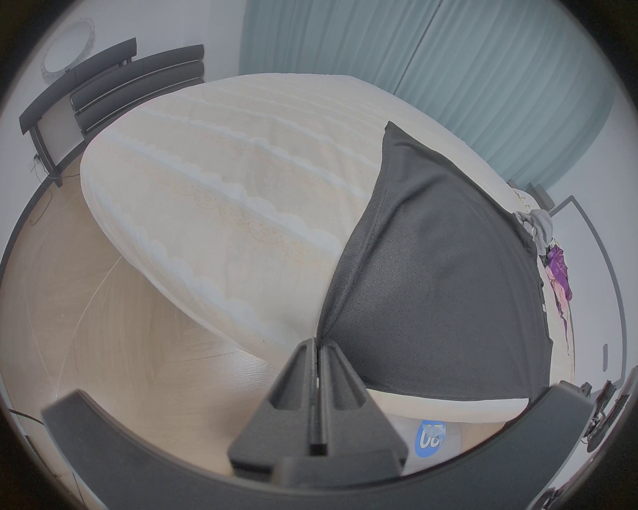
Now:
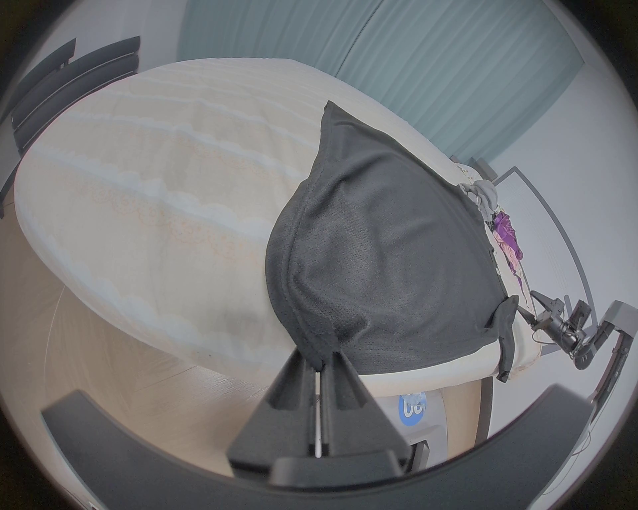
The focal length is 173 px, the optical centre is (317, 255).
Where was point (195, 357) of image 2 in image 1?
[250, 339]
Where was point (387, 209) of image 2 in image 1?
[441, 234]
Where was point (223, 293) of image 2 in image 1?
[288, 290]
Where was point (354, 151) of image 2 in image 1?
[413, 174]
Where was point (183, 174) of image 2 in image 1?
[262, 183]
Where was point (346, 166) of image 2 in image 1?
[405, 189]
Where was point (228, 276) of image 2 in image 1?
[294, 276]
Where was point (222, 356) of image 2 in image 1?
[276, 343]
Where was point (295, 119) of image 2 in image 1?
[359, 139]
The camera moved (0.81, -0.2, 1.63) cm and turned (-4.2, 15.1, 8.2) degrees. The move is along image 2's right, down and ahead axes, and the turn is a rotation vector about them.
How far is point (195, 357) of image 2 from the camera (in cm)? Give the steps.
Match in image 1: (250, 339)
Lens distortion: too large to triangulate
Depth ≈ 8.1 cm
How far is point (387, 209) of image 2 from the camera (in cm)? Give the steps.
Match in image 1: (441, 234)
Lens distortion: too large to triangulate
Depth ≈ 18.4 cm
